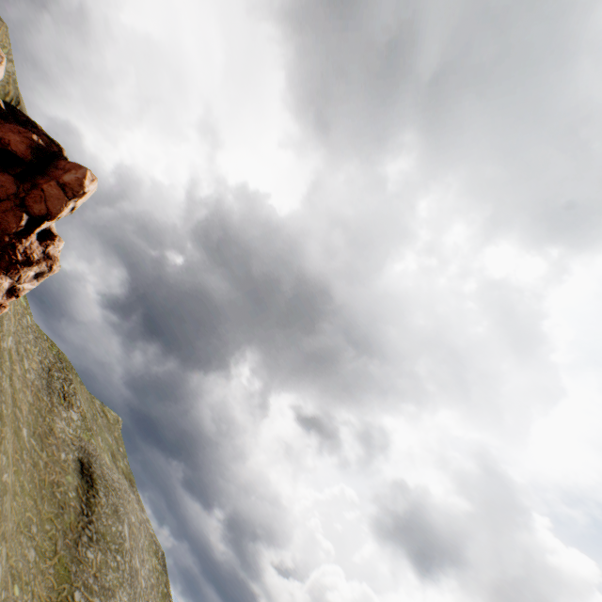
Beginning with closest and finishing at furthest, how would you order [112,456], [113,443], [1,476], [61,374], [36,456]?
[1,476] < [36,456] < [61,374] < [112,456] < [113,443]

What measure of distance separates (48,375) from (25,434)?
41.3 feet

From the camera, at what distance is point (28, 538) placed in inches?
747

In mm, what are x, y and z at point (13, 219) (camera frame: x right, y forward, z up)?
(-17334, 18156, 4908)

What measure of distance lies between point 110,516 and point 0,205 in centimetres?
2927

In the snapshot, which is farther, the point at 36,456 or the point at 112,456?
the point at 112,456

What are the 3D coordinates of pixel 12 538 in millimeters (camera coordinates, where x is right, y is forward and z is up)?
(-16432, 17156, -13537)

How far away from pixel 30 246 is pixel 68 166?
237 inches

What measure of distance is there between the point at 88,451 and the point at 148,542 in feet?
54.7

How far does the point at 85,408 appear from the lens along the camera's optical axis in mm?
40781

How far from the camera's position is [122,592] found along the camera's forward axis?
1006 inches

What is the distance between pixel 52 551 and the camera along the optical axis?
21016mm

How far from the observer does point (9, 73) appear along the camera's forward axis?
66.0ft

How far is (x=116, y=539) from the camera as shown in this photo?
1124 inches

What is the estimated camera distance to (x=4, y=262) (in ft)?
59.5

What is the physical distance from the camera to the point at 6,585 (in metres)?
15.0

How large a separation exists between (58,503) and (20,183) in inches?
963

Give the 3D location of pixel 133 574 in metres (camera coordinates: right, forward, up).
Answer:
(-16.62, 29.80, -27.05)

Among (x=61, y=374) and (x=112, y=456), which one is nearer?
(x=61, y=374)

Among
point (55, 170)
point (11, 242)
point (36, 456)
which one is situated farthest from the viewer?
point (36, 456)

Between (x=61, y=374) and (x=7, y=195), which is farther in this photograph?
(x=61, y=374)

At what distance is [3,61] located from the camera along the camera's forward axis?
1806cm

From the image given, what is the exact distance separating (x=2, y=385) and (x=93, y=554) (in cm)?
1706
